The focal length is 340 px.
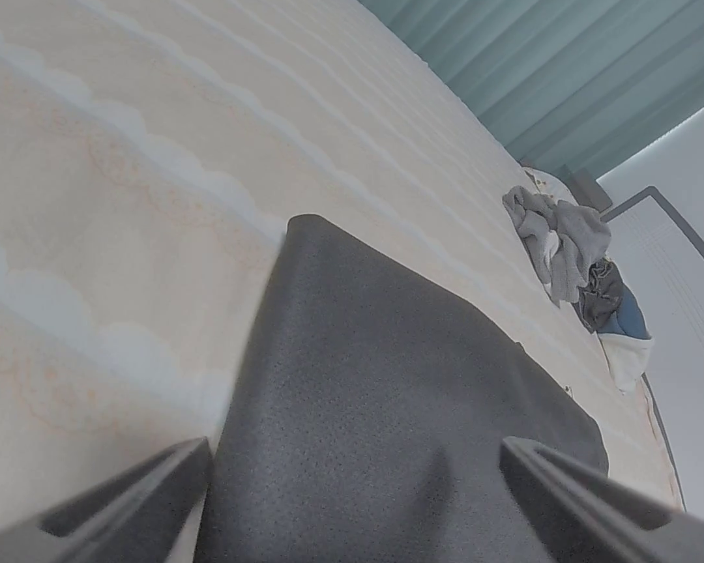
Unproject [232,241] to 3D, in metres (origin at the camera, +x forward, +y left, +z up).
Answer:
(0.125, 0.046, 0.015)

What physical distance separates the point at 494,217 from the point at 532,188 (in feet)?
2.513

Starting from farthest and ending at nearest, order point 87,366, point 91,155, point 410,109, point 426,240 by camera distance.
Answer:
point 410,109 > point 426,240 > point 91,155 > point 87,366

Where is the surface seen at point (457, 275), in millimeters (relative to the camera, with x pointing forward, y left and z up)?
(247, -79, 5)

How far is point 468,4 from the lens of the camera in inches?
42.75

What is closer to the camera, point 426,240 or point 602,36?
point 426,240

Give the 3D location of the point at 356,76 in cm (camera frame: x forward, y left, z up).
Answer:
(34.1, -0.4, 22.7)

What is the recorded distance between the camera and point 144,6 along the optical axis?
15.7 cm

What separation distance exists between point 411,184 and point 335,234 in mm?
143

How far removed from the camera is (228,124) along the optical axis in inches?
6.19

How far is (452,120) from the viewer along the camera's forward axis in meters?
0.635

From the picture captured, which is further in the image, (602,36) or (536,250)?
(602,36)

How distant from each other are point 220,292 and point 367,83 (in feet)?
1.119

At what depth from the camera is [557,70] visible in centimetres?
119.4

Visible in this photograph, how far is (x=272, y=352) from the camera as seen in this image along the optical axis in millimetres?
107

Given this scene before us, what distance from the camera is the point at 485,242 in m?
0.335

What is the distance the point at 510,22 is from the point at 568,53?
295 millimetres

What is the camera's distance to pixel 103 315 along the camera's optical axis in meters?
0.082

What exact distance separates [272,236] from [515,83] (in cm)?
161.7

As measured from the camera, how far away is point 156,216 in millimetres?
108

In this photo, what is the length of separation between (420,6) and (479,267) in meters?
1.398

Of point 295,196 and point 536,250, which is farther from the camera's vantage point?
point 536,250

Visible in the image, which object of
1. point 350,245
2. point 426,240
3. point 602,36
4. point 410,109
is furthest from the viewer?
point 602,36
